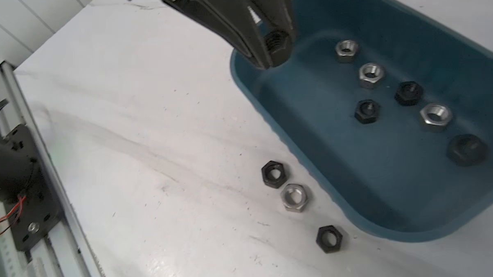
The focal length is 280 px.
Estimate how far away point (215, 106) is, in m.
0.36
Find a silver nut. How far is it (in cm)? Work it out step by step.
Location: (436, 115)
Edge pixels: (424, 128), (444, 106)
Span in the image = √((444 - 424)² + (128 - 106)²) = 30 px
Actual span ≈ 2.8 cm
Depth = focal length × actual span / span in the image = 280 × 2.8 / 30 = 26.1 cm
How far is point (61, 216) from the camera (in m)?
0.36
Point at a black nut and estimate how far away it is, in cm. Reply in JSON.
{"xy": [273, 181], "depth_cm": 28.2}
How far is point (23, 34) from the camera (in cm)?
57.7
